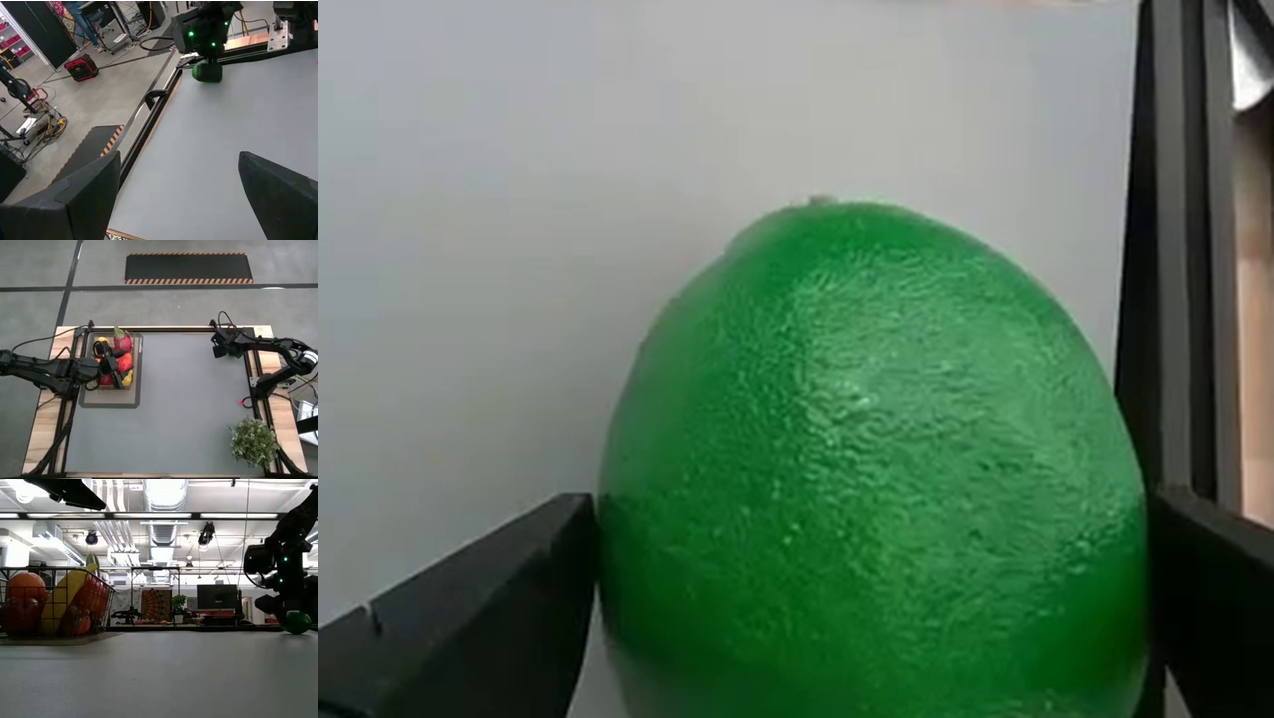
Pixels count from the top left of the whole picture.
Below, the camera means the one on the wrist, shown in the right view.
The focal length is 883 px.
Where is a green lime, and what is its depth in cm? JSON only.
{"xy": [866, 546], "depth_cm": 8.5}
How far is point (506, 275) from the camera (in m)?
0.151
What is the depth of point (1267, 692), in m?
0.082
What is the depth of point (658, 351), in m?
0.101
